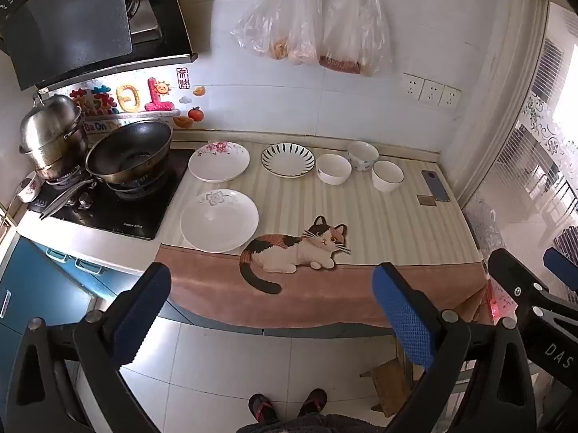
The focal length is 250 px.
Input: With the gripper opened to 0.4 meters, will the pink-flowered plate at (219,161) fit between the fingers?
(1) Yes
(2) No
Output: 1
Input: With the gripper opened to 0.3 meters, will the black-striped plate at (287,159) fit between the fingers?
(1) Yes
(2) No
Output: 1
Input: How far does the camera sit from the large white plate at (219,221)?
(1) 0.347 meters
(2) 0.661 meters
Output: 2
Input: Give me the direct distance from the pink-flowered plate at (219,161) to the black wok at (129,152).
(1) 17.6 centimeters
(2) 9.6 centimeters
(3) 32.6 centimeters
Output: 3
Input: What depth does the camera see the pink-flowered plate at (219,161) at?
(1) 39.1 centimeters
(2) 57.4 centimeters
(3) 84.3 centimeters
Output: 3
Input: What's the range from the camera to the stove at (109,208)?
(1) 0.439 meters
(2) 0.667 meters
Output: 2
